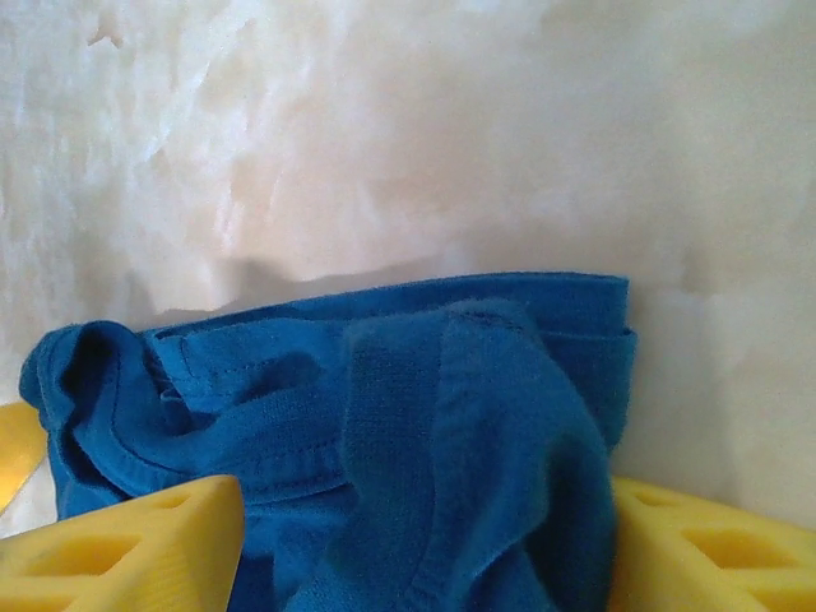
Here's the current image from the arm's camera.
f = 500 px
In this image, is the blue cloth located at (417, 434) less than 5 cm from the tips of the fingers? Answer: Yes.
